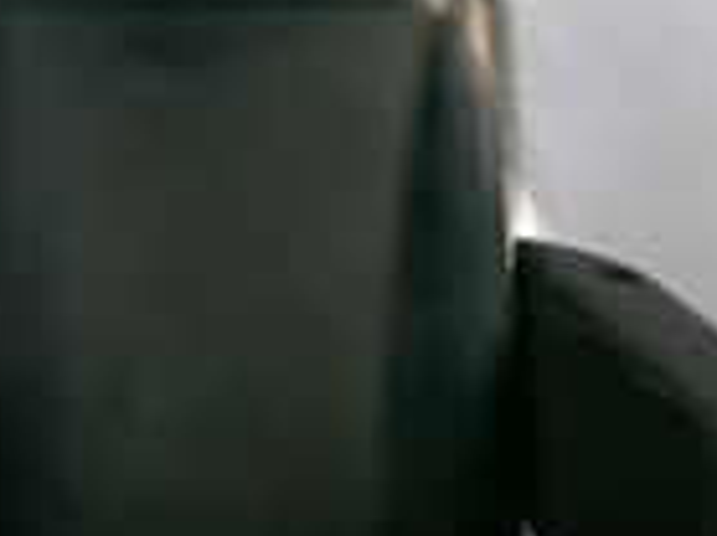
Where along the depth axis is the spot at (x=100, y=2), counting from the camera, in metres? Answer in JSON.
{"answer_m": 0.083}
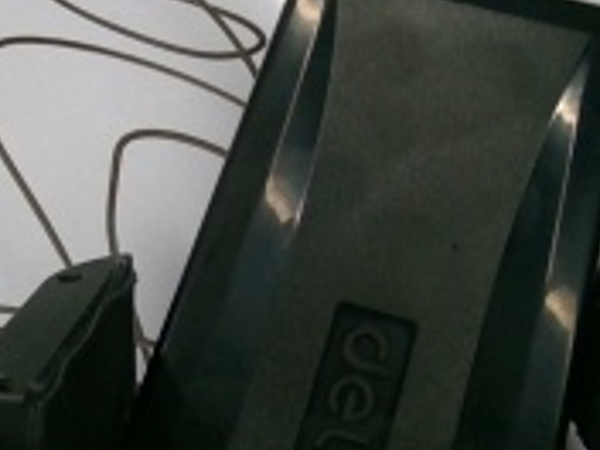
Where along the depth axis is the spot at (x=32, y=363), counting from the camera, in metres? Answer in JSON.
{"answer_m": 0.067}
